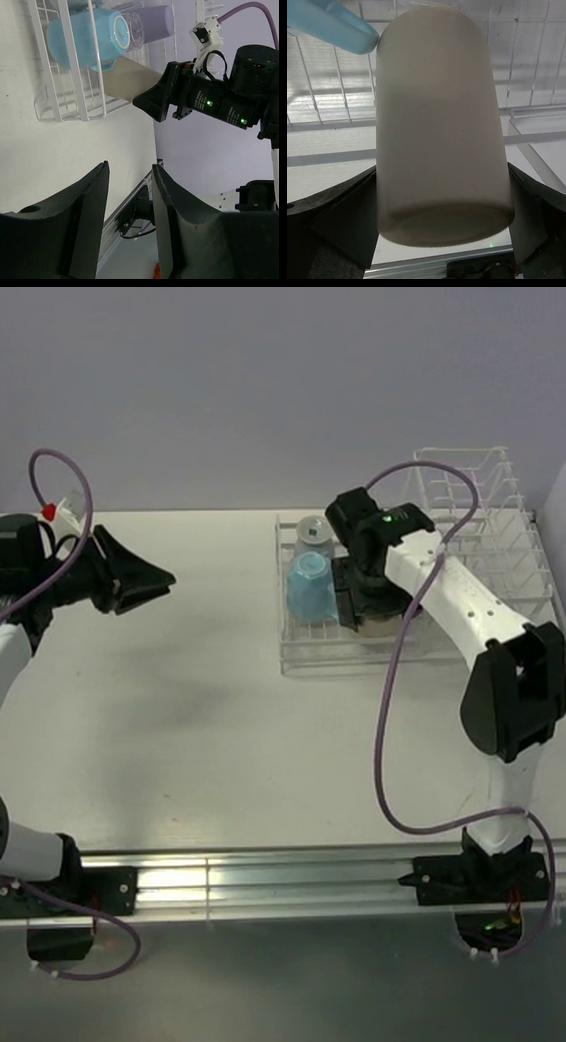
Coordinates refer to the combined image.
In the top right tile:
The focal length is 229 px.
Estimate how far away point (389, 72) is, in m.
0.121
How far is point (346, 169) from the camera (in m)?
0.294
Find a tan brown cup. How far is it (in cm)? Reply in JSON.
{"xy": [439, 127], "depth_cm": 10.0}
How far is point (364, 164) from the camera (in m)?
0.294
